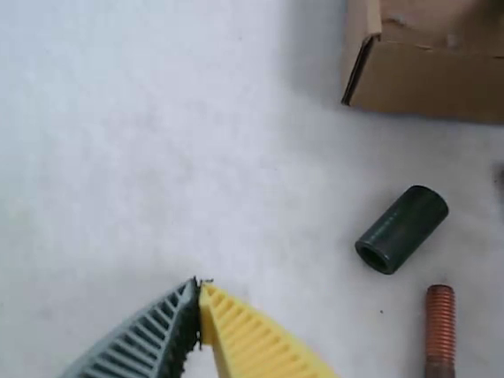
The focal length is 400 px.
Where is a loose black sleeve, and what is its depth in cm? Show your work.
Pixel: (402, 229)
Opposite edges: (367, 264), (436, 194)
Size in pixels = √((436 − 367)² + (264 − 194)²) = 98 px
Real size ≈ 3.7 cm
Distance = focal length × real size / size in pixels = 400 × 3.7 / 98 = 15.1 cm
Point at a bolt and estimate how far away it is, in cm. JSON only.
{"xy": [439, 344], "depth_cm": 14.2}
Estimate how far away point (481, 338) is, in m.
0.147
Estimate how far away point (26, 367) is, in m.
0.155
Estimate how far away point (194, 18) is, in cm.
21.4
